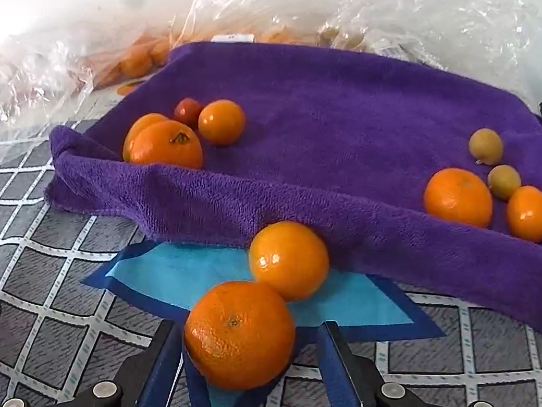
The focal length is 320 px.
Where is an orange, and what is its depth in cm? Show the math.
Location: (241, 327)
Edges: (194, 365), (285, 304)
Apparent size = sqrt((285 - 194)^2 + (365 - 304)^2) = 110 px
True size ≈ 4.0 cm
Depth = focal length * true size / apparent size = 320 * 4.0 / 110 = 11.6 cm
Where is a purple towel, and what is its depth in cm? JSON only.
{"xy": [345, 139], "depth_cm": 20.5}
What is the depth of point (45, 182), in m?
0.216
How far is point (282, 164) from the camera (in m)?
0.193
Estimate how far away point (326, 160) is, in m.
0.192
